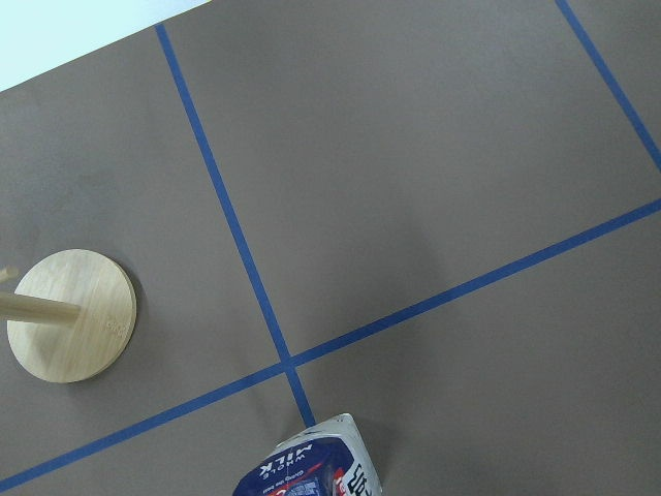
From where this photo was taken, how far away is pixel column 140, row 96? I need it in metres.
Maybe 0.52 metres.
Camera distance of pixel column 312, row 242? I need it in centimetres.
It's about 47 centimetres away.
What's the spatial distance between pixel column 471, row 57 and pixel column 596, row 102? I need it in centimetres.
That's roughly 13 centimetres.
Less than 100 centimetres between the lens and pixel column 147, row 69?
Yes
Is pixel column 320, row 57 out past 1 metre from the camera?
No
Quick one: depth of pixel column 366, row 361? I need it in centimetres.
Roughly 44 centimetres from the viewpoint.
